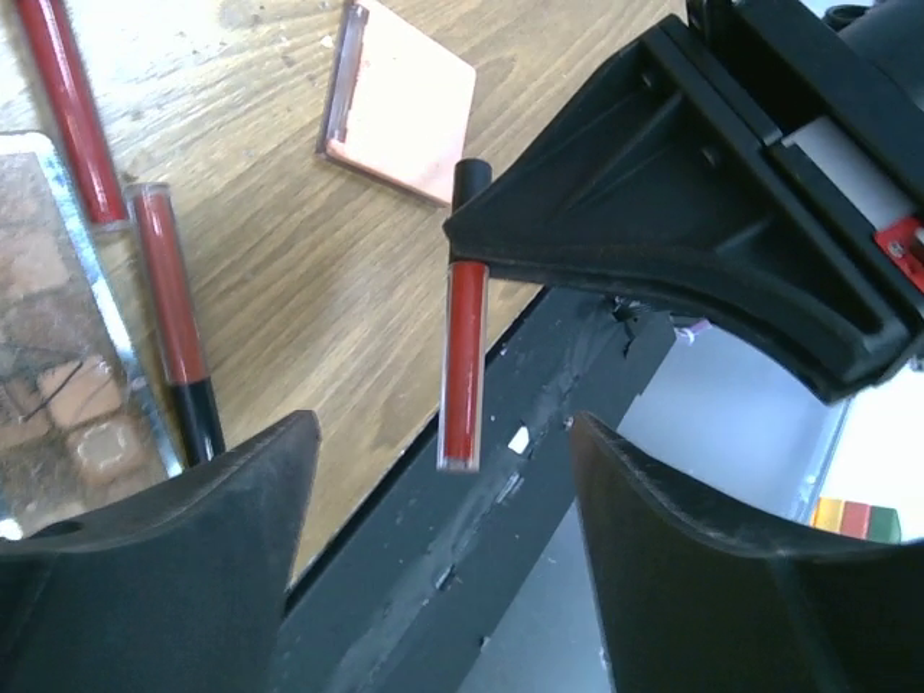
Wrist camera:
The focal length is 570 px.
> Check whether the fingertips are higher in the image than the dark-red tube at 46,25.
no
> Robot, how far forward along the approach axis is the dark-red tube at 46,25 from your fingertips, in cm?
approx. 9.1 centimetres
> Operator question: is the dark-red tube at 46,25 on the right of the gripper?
no
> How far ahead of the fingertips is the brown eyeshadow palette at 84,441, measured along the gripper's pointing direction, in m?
approx. 0.010 metres
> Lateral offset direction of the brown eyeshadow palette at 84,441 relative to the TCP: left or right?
left
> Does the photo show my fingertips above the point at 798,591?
yes
